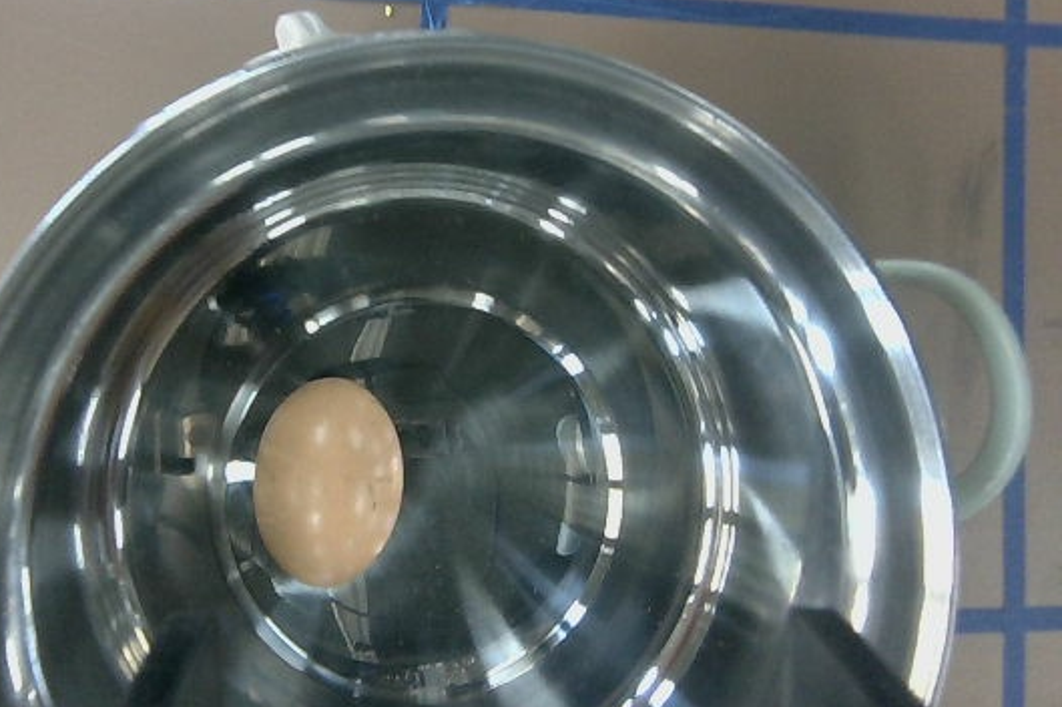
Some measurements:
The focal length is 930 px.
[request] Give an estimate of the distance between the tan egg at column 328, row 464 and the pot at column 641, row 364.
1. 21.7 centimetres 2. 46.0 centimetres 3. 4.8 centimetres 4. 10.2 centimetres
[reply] 4. 10.2 centimetres
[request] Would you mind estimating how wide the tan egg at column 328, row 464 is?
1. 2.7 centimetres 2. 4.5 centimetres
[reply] 2. 4.5 centimetres
